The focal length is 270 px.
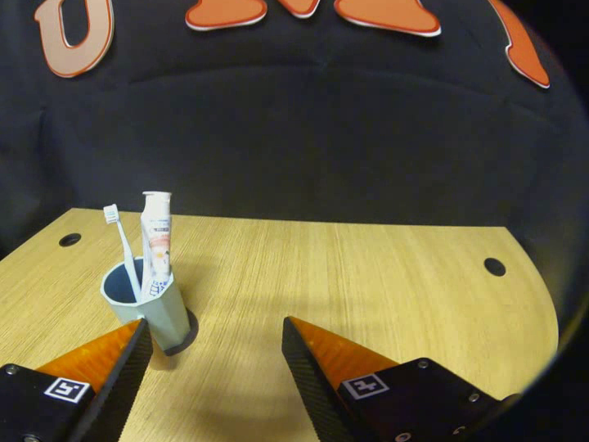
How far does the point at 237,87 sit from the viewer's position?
0.306 m

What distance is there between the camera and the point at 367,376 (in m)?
0.085

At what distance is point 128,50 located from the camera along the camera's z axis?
0.251 meters

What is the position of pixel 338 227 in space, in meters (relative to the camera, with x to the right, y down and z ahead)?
(0.089, 0.016, 0.525)

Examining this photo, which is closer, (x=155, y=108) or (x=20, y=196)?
(x=155, y=108)

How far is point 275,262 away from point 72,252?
429 millimetres

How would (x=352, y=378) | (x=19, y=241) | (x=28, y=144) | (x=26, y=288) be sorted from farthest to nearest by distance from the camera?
(x=19, y=241) → (x=28, y=144) → (x=26, y=288) → (x=352, y=378)

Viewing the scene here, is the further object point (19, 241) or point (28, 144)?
point (19, 241)

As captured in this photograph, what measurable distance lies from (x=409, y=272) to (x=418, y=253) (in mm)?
62

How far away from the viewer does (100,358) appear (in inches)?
3.11

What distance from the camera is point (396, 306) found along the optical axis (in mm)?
348

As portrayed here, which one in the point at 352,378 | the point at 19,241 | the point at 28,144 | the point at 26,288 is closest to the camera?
the point at 352,378

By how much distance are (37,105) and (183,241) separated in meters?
0.473

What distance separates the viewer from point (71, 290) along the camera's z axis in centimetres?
31.3

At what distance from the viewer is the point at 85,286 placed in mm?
330

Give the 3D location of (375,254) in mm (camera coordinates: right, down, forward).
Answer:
(150, 67, 454)

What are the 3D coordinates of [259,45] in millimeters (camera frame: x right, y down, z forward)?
(-23, -251, 262)

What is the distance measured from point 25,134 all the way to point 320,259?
0.706 meters

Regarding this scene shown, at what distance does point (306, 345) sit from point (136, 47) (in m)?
0.443

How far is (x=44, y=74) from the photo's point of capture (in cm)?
24.2

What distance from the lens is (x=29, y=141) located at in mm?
331

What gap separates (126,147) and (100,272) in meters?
0.266
